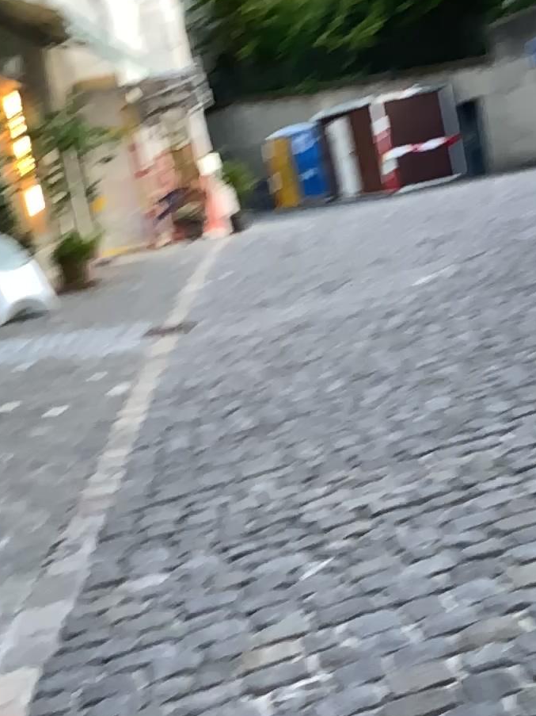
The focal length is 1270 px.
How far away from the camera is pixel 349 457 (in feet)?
14.9

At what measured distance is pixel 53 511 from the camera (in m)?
4.73

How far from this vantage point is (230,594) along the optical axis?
3504mm

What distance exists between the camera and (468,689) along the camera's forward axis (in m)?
2.62

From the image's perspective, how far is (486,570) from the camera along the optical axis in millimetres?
3200
